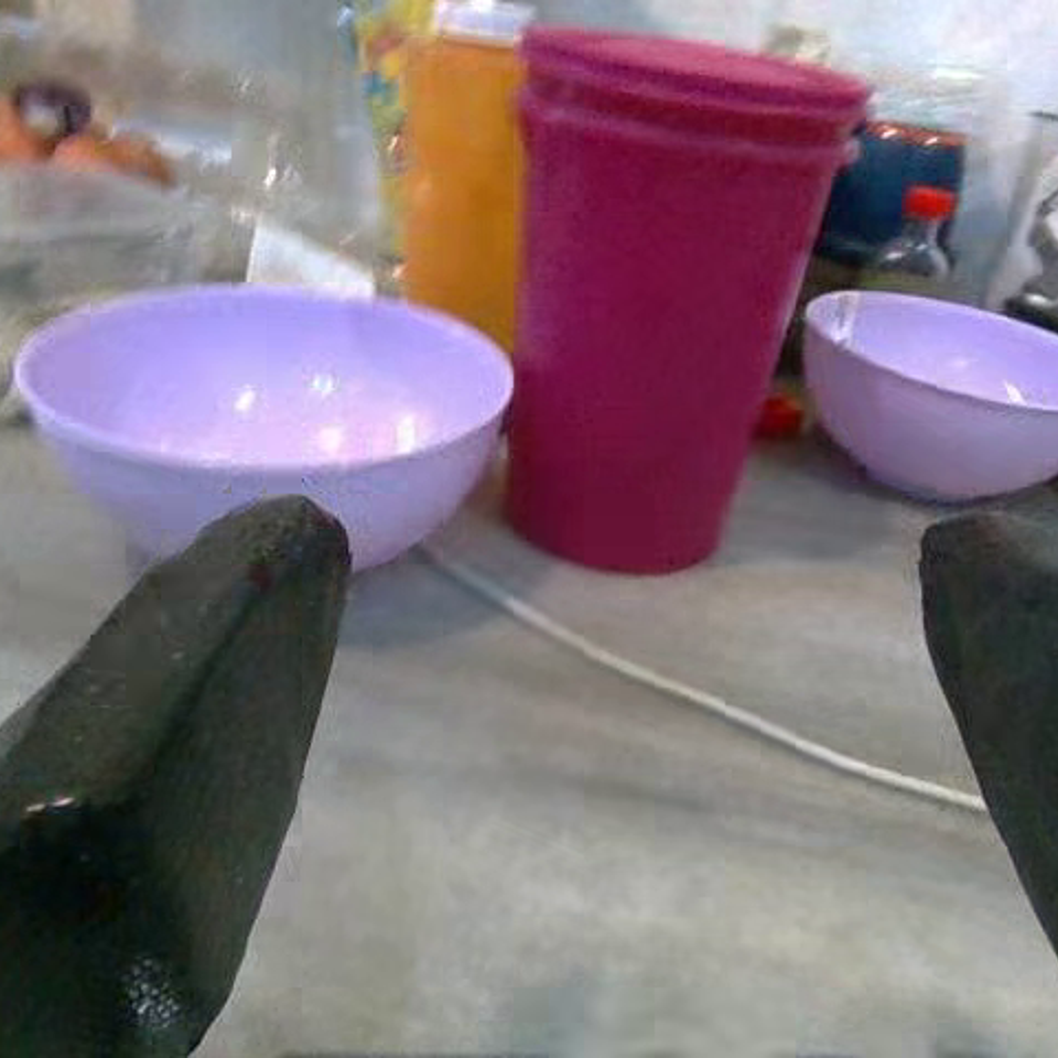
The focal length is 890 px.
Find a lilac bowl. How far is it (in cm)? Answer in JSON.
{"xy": [184, 406], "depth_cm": 30.5}
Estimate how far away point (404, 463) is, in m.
0.234
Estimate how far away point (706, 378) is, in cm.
27.7
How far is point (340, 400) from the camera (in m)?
0.327
